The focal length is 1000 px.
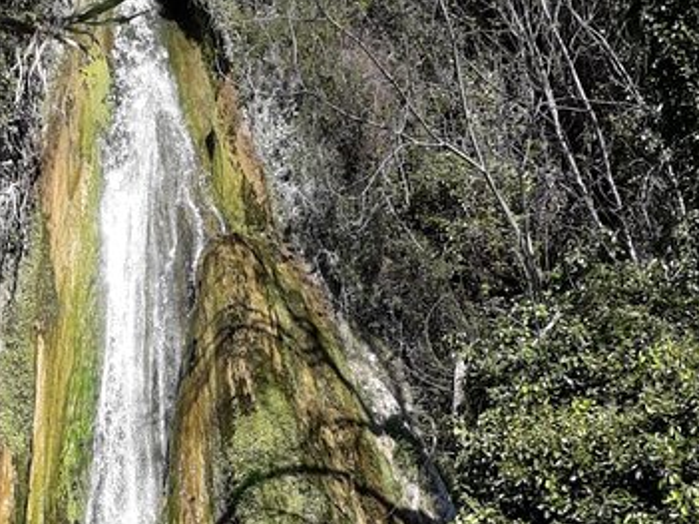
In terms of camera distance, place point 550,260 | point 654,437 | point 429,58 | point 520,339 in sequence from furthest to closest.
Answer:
point 429,58, point 550,260, point 520,339, point 654,437

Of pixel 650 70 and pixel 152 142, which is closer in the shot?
pixel 650 70

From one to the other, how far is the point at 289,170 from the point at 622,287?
26.9ft

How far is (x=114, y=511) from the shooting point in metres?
12.1

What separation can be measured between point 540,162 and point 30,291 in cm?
742

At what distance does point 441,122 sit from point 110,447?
7.12 meters

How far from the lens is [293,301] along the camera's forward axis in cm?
1389

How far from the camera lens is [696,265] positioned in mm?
9608

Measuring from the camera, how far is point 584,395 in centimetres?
843

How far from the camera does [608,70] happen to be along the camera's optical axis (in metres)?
14.3

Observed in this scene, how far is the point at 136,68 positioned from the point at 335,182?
4.47 m

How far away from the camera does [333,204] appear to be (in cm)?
1602

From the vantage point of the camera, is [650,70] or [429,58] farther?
[429,58]

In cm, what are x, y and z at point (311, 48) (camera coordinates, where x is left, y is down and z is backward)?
(68, -371, -1762)

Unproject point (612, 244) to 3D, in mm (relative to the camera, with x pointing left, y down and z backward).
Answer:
(-2850, -186, -11378)

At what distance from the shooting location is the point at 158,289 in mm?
14305

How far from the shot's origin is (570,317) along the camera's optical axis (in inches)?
364

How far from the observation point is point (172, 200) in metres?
15.6

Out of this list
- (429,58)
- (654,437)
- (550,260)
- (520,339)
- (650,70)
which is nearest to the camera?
(654,437)

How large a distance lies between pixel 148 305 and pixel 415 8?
7.41m

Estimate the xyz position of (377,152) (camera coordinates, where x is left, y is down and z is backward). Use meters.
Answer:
(-0.43, -1.76, -16.36)

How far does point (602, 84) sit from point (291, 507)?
7514mm
